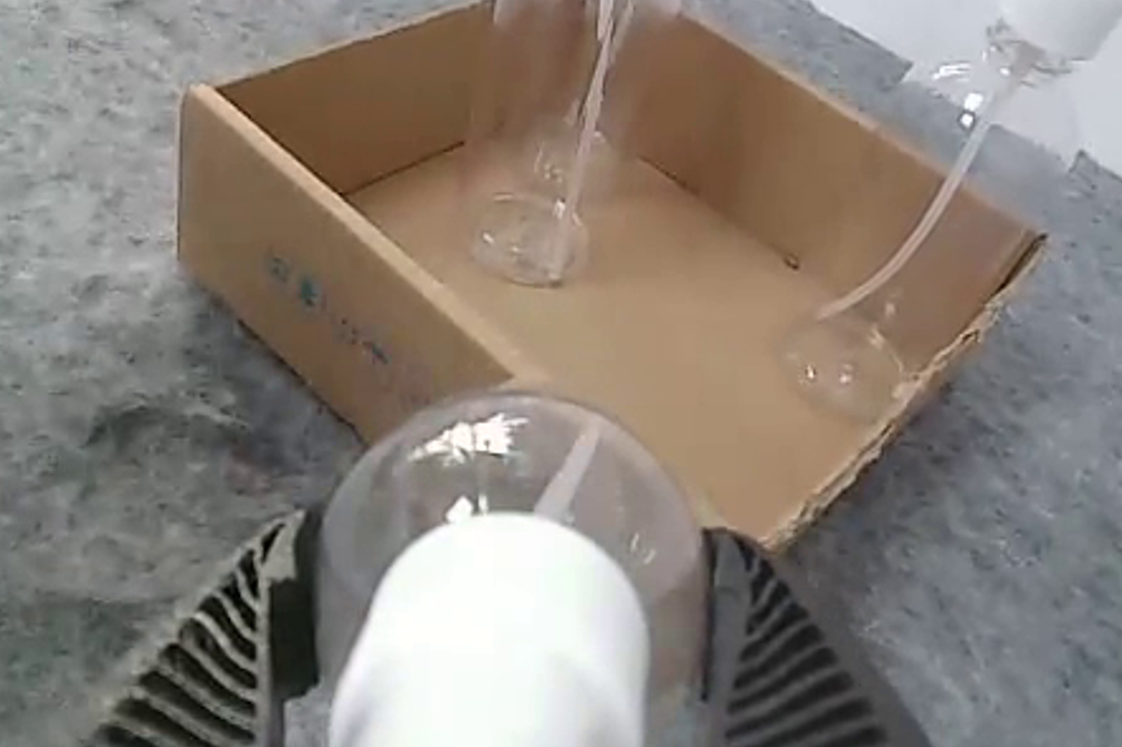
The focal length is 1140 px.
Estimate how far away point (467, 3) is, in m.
0.381
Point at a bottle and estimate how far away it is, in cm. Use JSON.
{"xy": [986, 115], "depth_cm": 29.9}
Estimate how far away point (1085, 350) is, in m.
0.406
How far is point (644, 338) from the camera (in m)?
0.370
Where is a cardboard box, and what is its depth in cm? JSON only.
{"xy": [340, 115], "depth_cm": 36.1}
